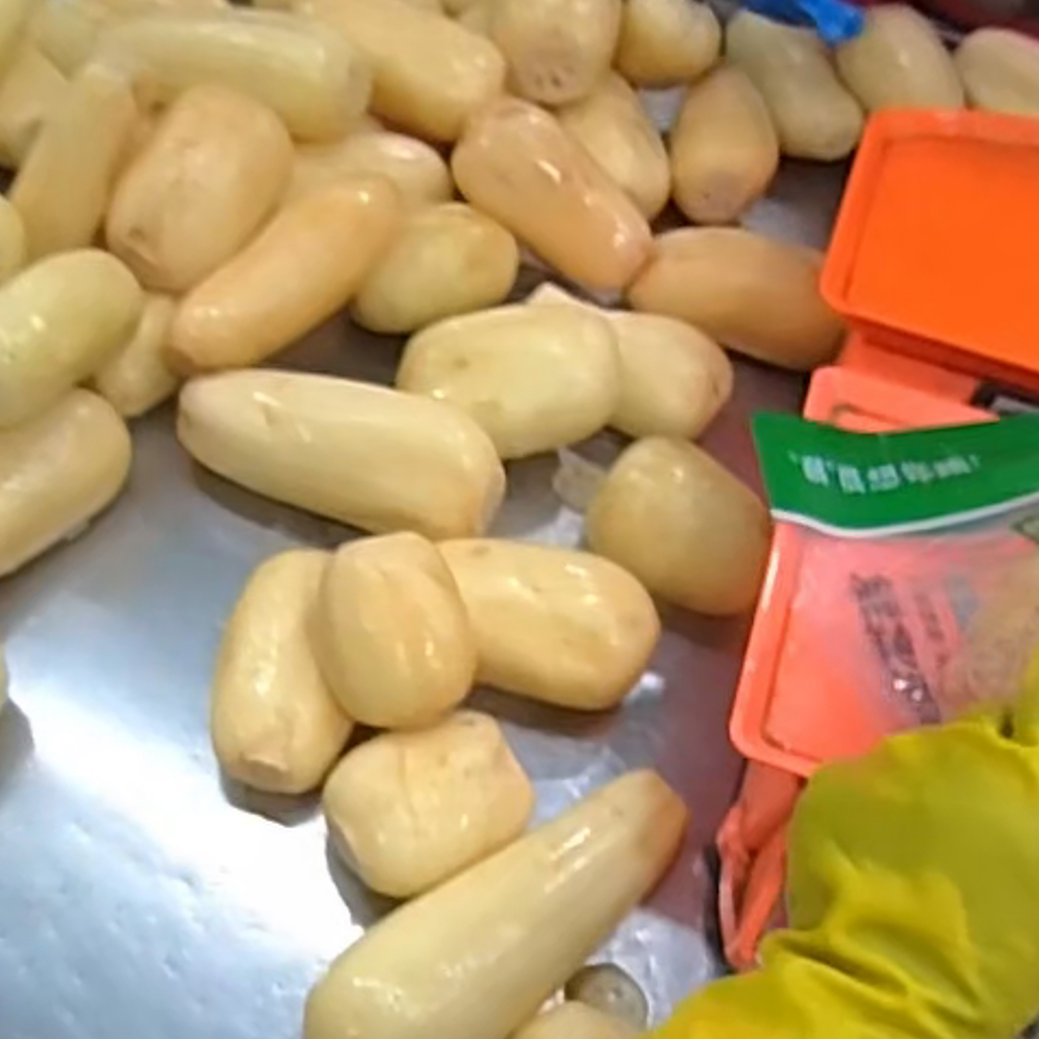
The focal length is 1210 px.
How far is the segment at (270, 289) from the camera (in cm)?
71.4
